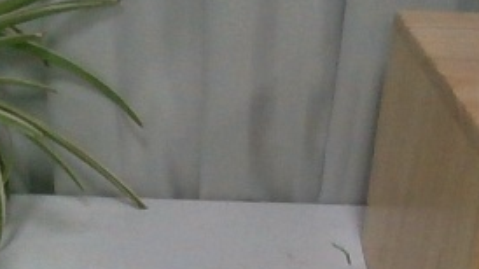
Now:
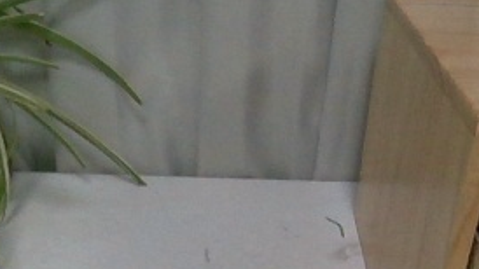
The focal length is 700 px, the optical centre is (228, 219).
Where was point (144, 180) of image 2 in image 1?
[144, 204]
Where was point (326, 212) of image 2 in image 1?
[331, 237]
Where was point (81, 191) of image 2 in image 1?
[79, 214]
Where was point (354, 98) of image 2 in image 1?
[360, 121]
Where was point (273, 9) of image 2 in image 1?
[278, 30]
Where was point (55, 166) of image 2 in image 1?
[53, 189]
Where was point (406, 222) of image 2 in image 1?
[417, 257]
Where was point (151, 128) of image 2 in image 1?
[151, 150]
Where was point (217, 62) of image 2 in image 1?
[220, 83]
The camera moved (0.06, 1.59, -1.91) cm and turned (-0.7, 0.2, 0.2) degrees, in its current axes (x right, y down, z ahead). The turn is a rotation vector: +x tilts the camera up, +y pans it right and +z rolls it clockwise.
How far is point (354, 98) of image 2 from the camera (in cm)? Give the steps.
Match in image 1: (360, 121)
Lens distortion: small
Without the rotation = (360, 121) rotated by (0.7, -0.2, -0.2) degrees = (357, 112)
Parallax in y = 112 - 98 = 14 px
Pixels from centre = 112 - 219 = -107 px
Depth = (focal length · move down - pixels from centre · move ahead) / parallax = (700 · 1.59 - (-107) · (-1.91)) / 14 = (1113 - 204.37) / 14 = 908.63 / 14 = 64.9 cm
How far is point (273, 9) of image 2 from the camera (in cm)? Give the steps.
Match in image 1: (278, 30)
Lens distortion: small
Without the rotation = (278, 30) rotated by (0.7, -0.2, -0.2) degrees = (275, 21)
Parallax in y = 21 - 9 = 12 px
Pixels from centre = 21 - 219 = -198 px
Depth = (focal length · move down - pixels from centre · move ahead) / parallax = (700 · 1.59 - (-198) · (-1.91)) / 12 = (1113 - 378.18) / 12 = 734.82 / 12 = 61.2 cm
